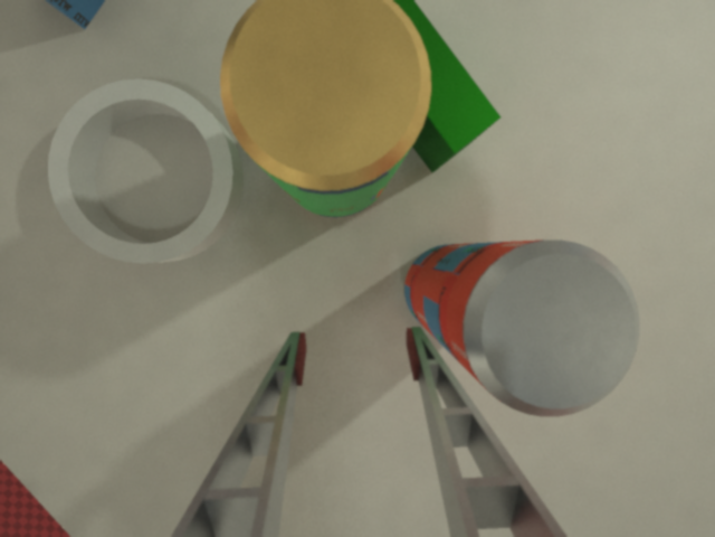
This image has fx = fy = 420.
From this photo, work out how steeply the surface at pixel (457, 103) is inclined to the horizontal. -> 0 deg
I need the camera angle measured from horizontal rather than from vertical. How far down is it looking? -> 87 deg
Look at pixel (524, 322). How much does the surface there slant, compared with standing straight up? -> 90 deg
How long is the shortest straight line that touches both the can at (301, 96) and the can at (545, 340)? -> 4cm
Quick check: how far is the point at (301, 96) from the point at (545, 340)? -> 10cm
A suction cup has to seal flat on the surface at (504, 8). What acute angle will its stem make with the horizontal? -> 90 deg
